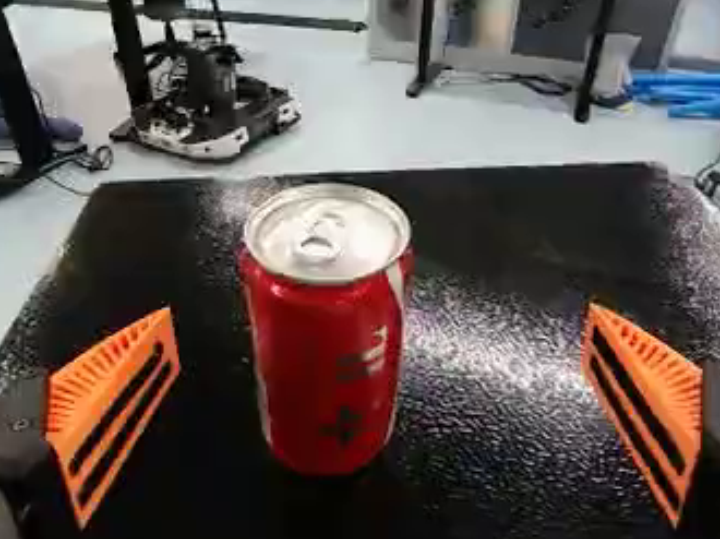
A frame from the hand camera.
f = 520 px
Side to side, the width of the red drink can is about five centimetres.
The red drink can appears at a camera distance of seventeen centimetres.
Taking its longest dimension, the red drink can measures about twelve centimetres.
